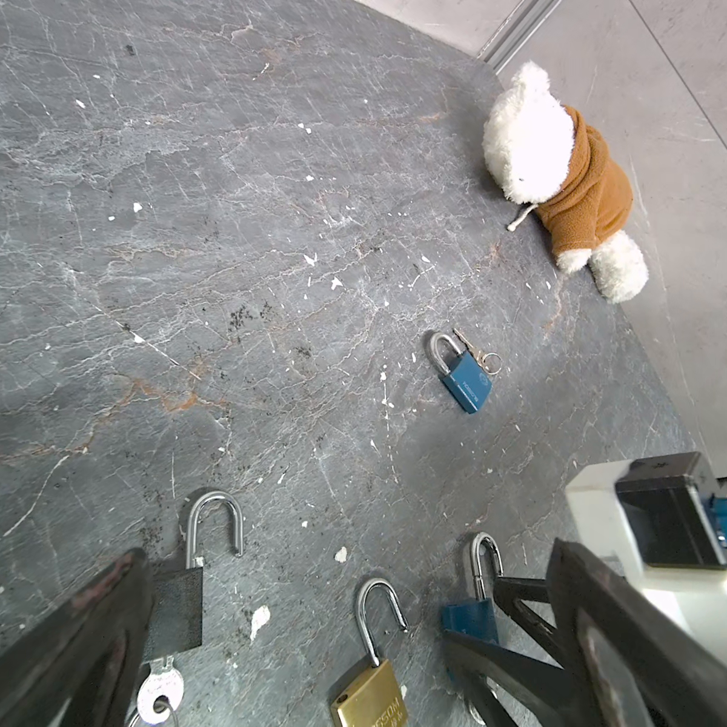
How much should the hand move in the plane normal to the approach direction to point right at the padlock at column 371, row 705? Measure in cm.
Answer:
Jog 0.8 centimetres to the right and 14.5 centimetres down.
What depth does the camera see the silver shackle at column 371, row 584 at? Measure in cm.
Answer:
22.4 centimetres, roughly.
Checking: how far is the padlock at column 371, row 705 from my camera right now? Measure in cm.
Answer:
It's roughly 19.5 centimetres from the lens.
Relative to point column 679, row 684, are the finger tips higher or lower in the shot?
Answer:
In the shot, the finger tips appear higher than point column 679, row 684.
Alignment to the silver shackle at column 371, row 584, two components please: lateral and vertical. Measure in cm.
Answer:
1.0 centimetres to the right and 12.3 centimetres down, roughly.
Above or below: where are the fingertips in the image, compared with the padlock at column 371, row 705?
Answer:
The fingertips appear above the padlock at column 371, row 705 in the image.
